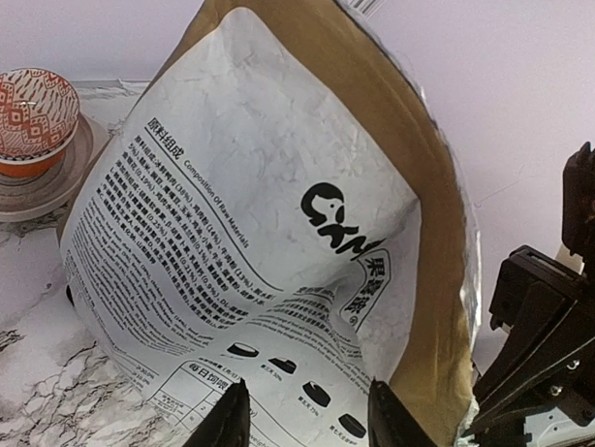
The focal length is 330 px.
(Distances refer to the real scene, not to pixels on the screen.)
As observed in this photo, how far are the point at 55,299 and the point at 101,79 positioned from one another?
0.350m

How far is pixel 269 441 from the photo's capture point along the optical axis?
0.165 metres

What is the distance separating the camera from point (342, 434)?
0.159 m

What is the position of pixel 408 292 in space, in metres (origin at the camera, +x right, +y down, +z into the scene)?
(0.040, 0.025, 0.111)

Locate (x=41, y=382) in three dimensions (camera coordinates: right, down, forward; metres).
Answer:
(-0.221, 0.135, 0.198)

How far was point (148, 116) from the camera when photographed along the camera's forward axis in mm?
117

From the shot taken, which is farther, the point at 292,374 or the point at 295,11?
the point at 292,374

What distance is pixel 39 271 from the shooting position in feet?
0.806

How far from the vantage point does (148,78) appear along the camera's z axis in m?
0.481

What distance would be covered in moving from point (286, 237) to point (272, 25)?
0.075 m

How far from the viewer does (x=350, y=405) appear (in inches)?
6.32

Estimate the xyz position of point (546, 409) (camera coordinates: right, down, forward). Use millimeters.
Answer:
(131, 98, 118)

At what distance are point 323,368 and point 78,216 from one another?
151mm

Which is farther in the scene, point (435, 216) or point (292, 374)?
point (292, 374)

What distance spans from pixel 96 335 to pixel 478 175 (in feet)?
1.925

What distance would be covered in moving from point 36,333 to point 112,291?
0.169 metres

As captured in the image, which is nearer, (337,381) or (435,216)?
(435,216)

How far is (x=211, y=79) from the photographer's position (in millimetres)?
112

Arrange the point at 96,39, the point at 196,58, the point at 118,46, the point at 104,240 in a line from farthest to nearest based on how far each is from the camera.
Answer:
the point at 118,46 > the point at 96,39 > the point at 104,240 > the point at 196,58

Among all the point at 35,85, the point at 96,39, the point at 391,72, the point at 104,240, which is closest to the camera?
the point at 391,72

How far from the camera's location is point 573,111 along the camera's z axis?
0.383 metres

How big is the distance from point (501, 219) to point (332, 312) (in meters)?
0.494

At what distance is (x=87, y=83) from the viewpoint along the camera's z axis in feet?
1.295
